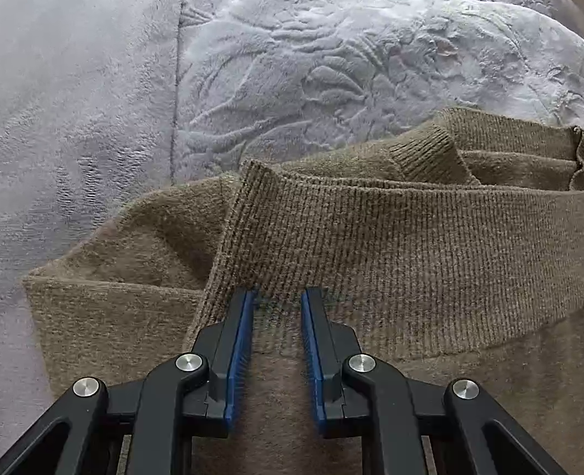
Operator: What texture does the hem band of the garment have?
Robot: The band has a ribbed knit texture with fine parallel ridges.
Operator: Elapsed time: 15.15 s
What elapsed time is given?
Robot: 15.15 s
Operator: How far off is the brown knit sweater at (438, 253) from the lilac blanket at (329, 28)? A rough figure will do.
Robot: Roughly 12 cm.
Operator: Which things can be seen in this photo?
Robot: A brown knitted garment, a pale greyish bedspread and a pair of black gripper fingers are in view.
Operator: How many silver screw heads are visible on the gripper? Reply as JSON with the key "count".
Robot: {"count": 4}
Operator: In terms of distance to the camera, which is greater: the lilac blanket at (329, 28) or the brown knit sweater at (438, 253)?
Robot: The lilac blanket is deeper.
Operator: What is the depth value of the spot at pixel (256, 291)? A rough figure will do.
Robot: The depth is 12 cm.
